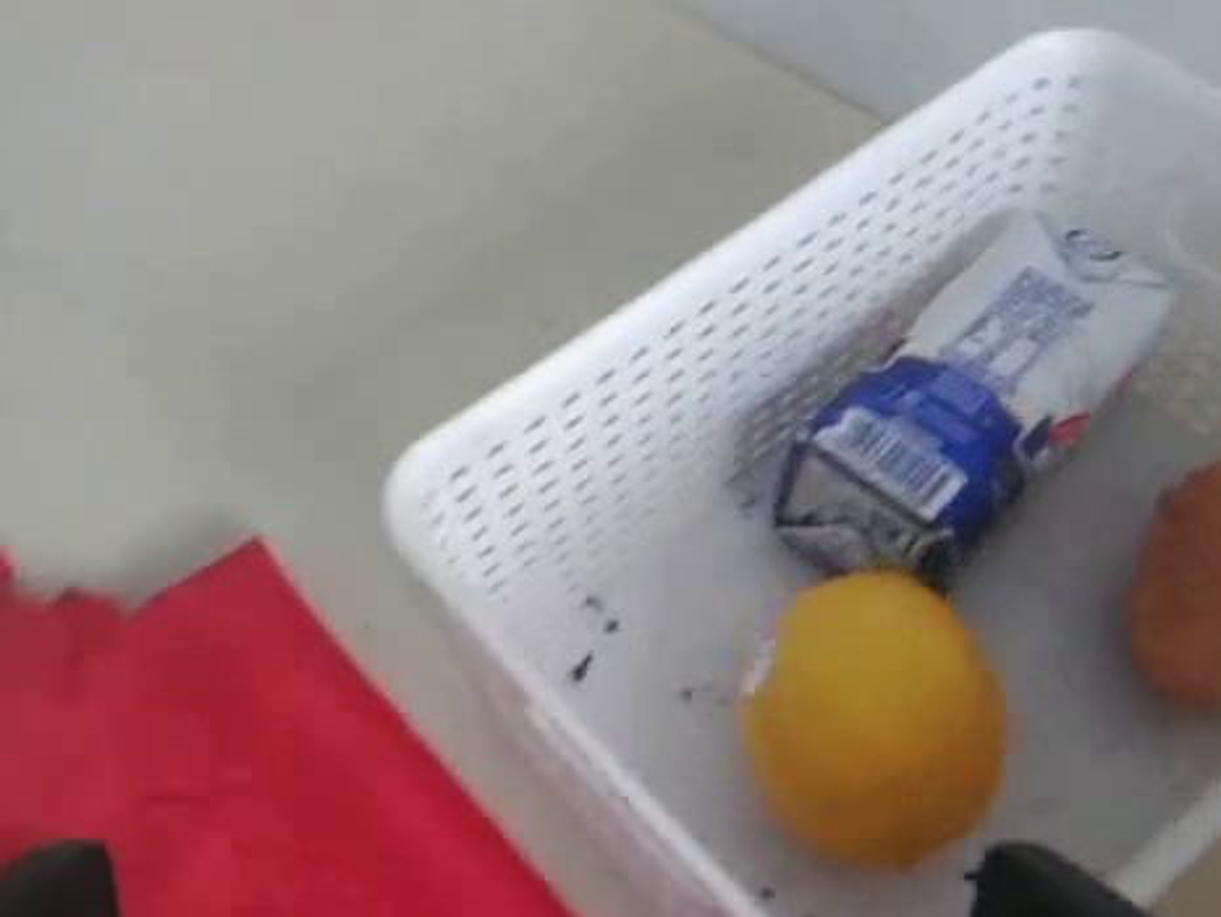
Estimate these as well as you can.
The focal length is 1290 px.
direction to move the basket near (572, 470) to reach the lemon, left or right: right
The blue packet sits, compared with the basket near (572, 470), to the right in the photo.
The basket near (572, 470) is the target; the vertical direction the lemon needs to travel in the image is up.
The vertical direction in the picture that takes the lemon to the blue packet is up.
